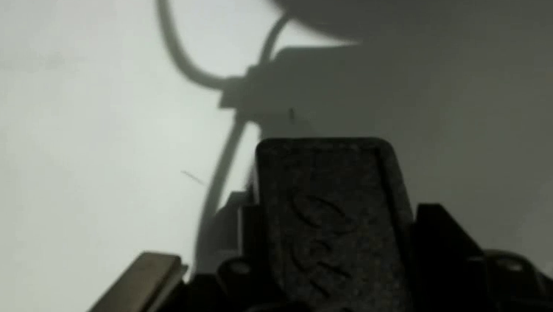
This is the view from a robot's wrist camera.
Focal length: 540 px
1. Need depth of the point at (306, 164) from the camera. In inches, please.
6.8 inches
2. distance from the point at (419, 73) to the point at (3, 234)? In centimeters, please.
20.2 centimeters
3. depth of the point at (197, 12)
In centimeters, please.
30.9 centimeters
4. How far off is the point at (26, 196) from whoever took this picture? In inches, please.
8.8 inches
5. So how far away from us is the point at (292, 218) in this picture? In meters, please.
0.160 meters
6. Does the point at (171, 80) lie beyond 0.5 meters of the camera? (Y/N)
N
